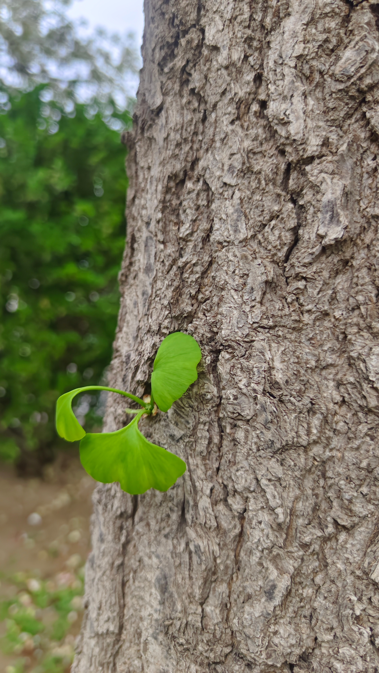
### Estimate the true distance between the young sprout on trunk at (130, 441) and the leaf stem at (120, 393).
23 mm.

### Estimate the true distance between the point at (373, 206) and the green ginkgo leaf at (130, 460).
155 mm.

### Estimate the true distance between the point at (223, 179) and the point at (346, 499).
158 mm.

### How far into the scene is the young sprout on trunk, counting from the camera?
211 mm.

